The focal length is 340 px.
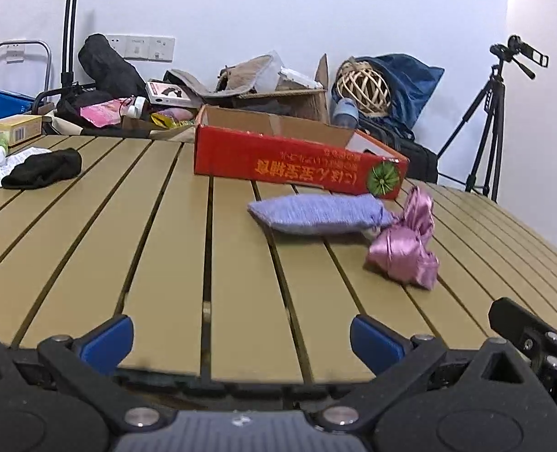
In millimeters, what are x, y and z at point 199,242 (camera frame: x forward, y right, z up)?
(308, -72, -15)

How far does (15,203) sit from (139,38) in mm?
969

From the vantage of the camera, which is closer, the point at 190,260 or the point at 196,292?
the point at 196,292

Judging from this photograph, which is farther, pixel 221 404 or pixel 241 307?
pixel 241 307

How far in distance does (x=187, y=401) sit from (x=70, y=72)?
1.012m

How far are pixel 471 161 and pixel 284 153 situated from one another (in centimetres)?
131.6

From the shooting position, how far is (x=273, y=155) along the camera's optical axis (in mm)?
478

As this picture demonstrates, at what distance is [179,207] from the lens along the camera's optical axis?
0.370m

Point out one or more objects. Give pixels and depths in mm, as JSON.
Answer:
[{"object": "purple knitted pouch", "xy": [320, 213], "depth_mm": 333}, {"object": "red cardboard box", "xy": [291, 161], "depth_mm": 486}, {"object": "slatted table", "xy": [163, 248], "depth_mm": 289}, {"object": "black cloth", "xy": [44, 168], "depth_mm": 354}]

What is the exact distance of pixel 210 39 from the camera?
1057 mm

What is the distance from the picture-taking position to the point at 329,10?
106.9 cm

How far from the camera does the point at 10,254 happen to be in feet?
0.734

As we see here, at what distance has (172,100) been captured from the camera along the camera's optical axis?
0.774 m

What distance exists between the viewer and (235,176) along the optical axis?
1.594 ft

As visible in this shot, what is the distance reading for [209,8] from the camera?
100.5 centimetres

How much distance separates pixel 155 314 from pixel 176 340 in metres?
0.028

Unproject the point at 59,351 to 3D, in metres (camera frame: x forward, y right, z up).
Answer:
(0.074, -0.059, -0.035)

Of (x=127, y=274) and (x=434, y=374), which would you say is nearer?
(x=434, y=374)
